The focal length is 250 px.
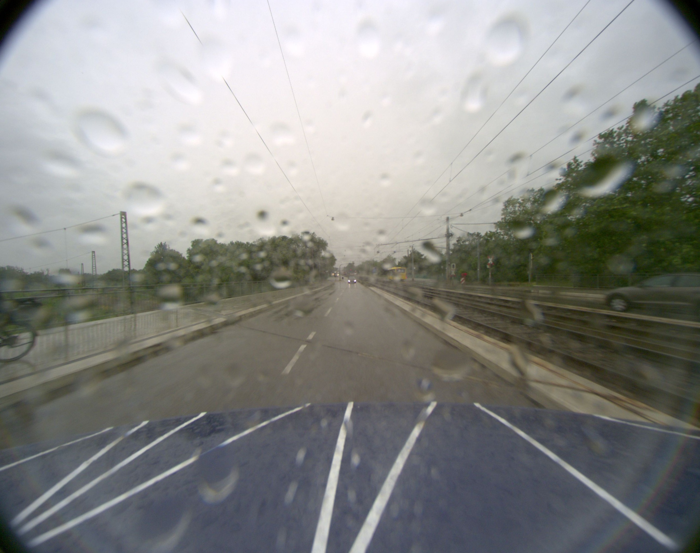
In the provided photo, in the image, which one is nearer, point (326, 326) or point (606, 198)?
point (326, 326)

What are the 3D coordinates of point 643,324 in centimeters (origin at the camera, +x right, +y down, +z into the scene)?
(804, 124, 675)

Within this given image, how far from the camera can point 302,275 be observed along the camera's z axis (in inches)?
1855

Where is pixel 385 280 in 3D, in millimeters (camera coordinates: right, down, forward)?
(7860, 293, 56658)

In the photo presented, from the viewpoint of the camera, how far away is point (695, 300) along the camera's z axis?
25.2 ft

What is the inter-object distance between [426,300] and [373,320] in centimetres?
736

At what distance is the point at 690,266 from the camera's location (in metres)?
14.2

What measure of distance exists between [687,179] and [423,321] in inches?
914

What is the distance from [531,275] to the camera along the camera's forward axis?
3610cm

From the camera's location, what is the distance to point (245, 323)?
9.77 meters

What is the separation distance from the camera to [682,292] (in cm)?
802

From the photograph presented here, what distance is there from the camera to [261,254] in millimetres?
56391

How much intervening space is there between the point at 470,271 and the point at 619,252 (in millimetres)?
27208

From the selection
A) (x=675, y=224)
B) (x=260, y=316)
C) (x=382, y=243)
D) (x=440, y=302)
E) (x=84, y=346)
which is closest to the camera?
(x=84, y=346)

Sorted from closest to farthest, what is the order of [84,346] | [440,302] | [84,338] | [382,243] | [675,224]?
1. [84,346]
2. [84,338]
3. [440,302]
4. [675,224]
5. [382,243]

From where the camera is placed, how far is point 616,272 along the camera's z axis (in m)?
19.4

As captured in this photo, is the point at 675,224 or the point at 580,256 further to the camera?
the point at 580,256

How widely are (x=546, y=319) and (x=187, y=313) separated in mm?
14294

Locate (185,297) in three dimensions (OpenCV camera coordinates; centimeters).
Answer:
(-895, 98, 1325)

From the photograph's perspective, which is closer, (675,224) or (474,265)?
(675,224)

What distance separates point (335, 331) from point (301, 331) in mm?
1052

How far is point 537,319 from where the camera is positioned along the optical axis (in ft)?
24.6

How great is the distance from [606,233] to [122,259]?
38.4m
